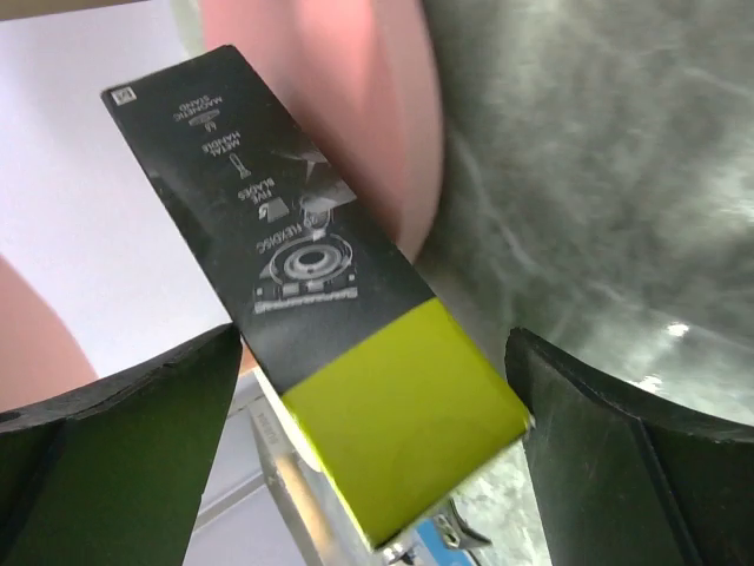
Question: lateral offset of the black-and-lime box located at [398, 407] from the end effector's fingertips. Measure in m.
Answer: 0.009m to the right.

